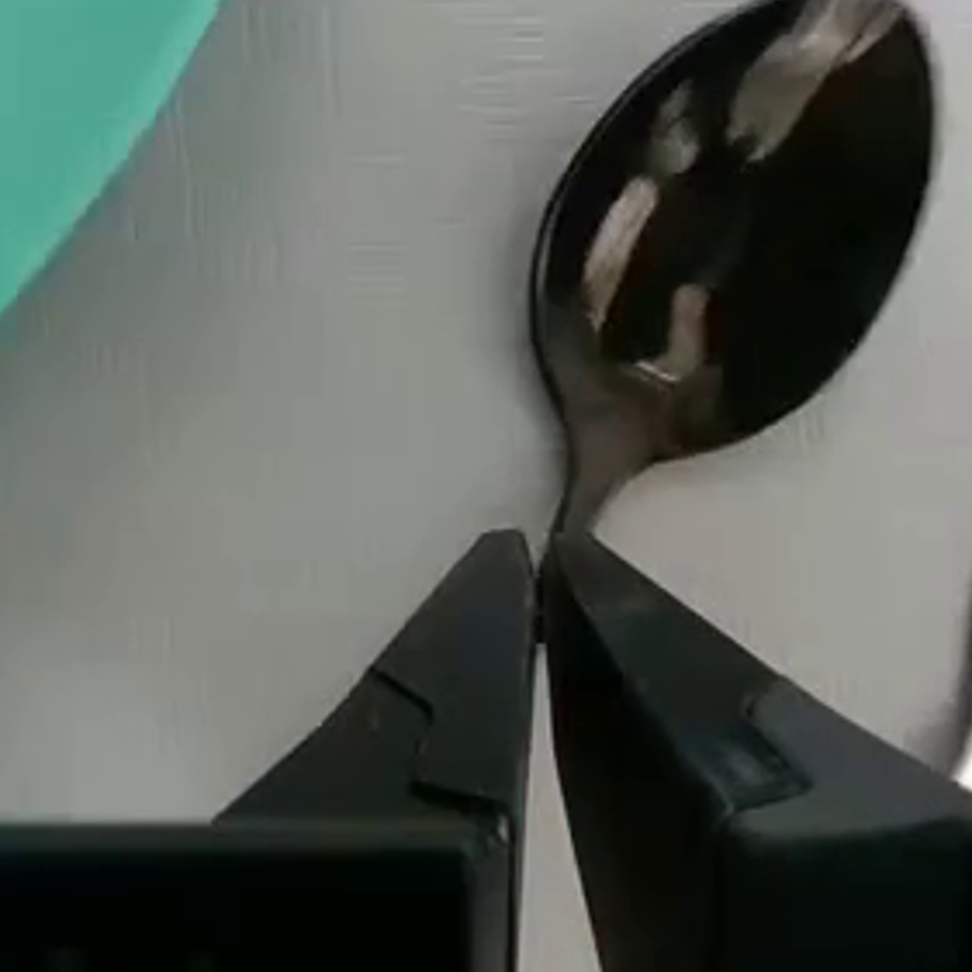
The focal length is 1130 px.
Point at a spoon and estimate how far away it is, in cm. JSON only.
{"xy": [731, 212], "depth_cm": 12.0}
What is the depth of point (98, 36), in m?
0.110
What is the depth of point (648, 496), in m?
0.129
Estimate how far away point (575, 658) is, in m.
0.090
